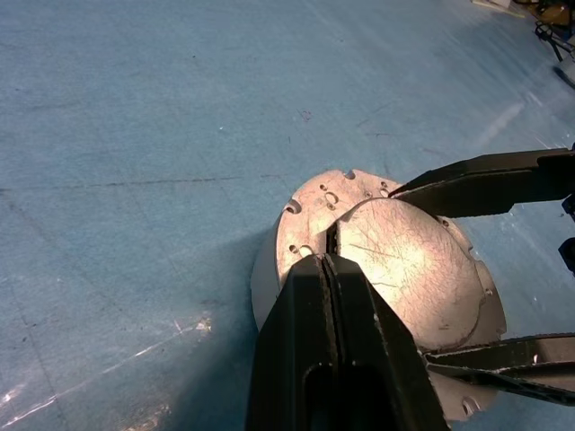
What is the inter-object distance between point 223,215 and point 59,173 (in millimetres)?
65

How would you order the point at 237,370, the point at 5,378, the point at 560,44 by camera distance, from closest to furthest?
the point at 5,378, the point at 237,370, the point at 560,44

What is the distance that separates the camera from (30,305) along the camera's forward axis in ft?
0.349

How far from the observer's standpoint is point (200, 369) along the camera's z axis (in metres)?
0.117

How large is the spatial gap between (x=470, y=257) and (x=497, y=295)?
1.7 cm

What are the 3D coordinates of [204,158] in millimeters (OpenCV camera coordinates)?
(-40, -28, 169)

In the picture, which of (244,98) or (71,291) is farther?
(244,98)

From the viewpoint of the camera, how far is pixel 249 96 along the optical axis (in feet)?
0.679

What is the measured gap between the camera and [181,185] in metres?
0.155

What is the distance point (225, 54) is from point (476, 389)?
0.699 ft

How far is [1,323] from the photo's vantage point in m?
0.102

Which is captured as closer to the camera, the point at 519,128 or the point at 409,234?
the point at 409,234

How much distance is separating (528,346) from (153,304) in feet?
0.387

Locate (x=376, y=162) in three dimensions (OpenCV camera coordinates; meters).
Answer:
(0.058, -0.036, 0.230)

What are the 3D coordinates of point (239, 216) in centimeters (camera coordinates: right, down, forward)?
(-2.2, 0.0, 16.0)

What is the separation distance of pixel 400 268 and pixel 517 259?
0.596 feet

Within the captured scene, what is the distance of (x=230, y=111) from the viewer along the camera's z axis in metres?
0.194

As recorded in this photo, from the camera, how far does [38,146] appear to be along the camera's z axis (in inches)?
5.36

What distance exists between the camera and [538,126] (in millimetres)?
408

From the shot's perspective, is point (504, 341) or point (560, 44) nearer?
point (504, 341)

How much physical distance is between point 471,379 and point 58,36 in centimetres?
22.5

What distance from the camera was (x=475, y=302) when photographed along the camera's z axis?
125mm

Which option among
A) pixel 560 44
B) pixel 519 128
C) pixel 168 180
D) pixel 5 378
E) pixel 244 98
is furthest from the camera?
pixel 560 44
